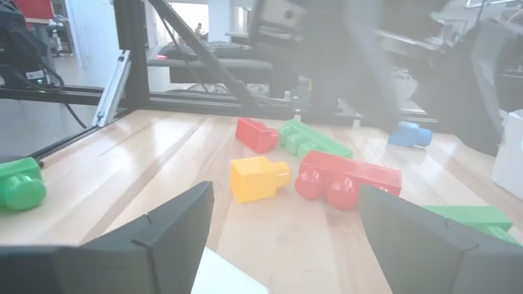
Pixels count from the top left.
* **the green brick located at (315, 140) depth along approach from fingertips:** 9 in
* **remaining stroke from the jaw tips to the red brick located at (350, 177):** 5 in
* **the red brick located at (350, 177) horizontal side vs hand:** Right
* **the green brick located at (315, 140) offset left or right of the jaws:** Right: 2 in
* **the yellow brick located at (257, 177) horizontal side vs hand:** Left
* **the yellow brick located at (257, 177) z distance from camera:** 10 in
